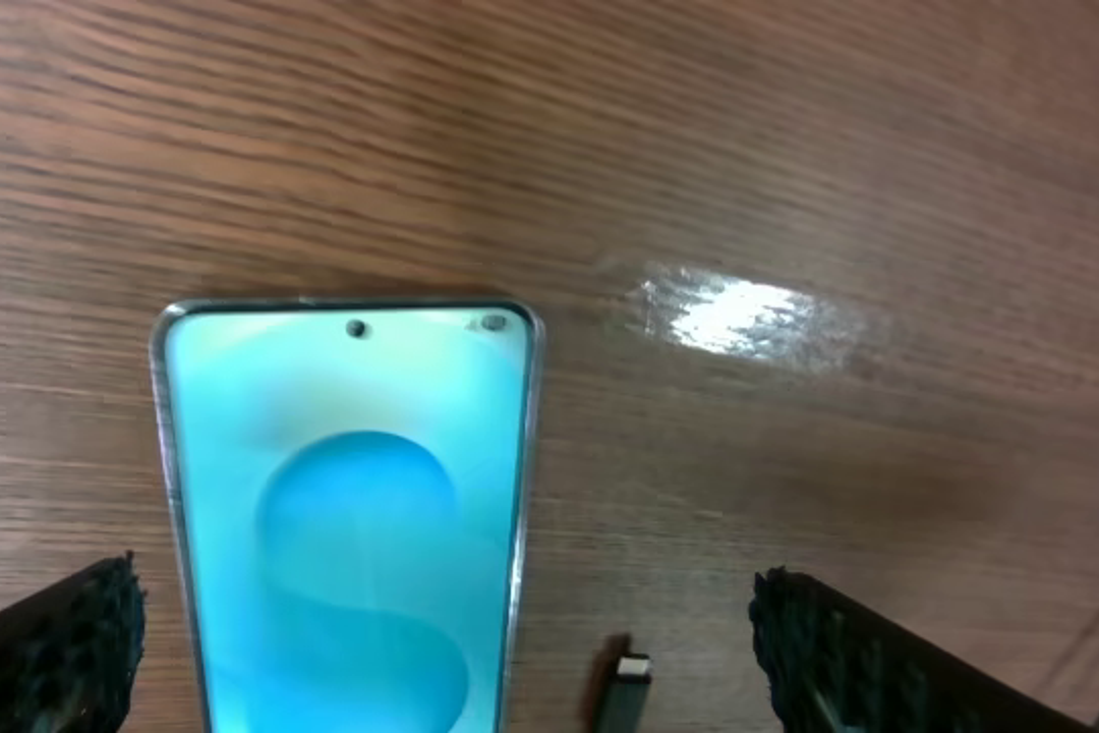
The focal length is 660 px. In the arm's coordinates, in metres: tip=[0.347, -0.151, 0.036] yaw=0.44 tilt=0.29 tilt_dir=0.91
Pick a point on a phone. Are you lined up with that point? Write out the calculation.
Phone: at (346, 408)
Spot straight below the gripper: (407, 474)
Gap right in the picture ≈ -0.012 m
Gap up in the picture ≈ 0.015 m
Picture right, in the arm's axes = (cos(yaw), sin(yaw)) = (cos(0.44), sin(0.44)) = (0.905, 0.426)
Picture up, in the arm's axes = (-sin(yaw), cos(yaw)) = (-0.426, 0.905)
Move = gap right · picture right + gap up · picture up = -0.012 · (0.905, 0.426) + 0.015 · (-0.426, 0.905) = (-0.017, 0.008) m
New position = tip + move = (0.347, -0.151) + (-0.017, 0.008) = (0.330, -0.143) m
Distance to move = √((-0.017)² + 0.008²) = 0.019 m
Lined up (within 0.02 m)? 0.019 < 0.02, so yes
